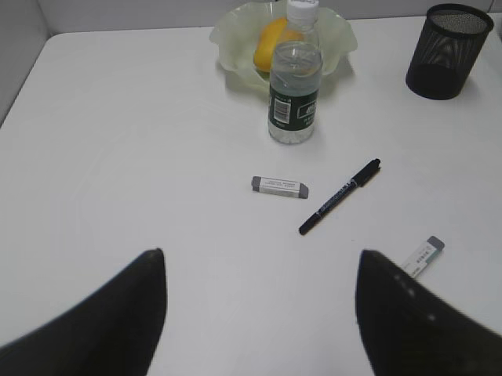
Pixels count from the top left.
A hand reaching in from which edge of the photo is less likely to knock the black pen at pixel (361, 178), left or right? left
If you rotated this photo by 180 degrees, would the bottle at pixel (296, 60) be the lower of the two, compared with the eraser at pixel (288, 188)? yes
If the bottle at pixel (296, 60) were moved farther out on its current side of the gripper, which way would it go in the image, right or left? right
